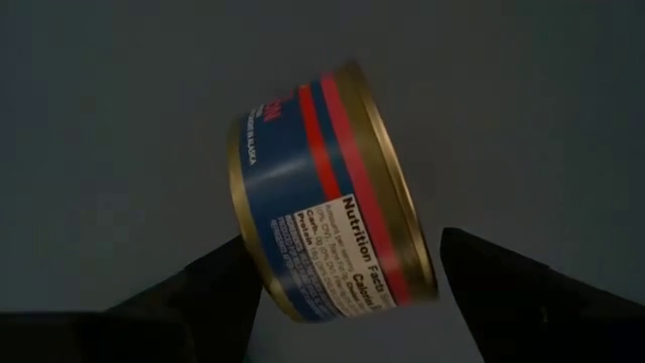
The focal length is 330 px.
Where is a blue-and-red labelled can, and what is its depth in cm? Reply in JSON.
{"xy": [333, 235], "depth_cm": 7.9}
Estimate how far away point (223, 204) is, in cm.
16.6
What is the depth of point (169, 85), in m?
0.157
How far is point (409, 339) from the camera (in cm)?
17.7
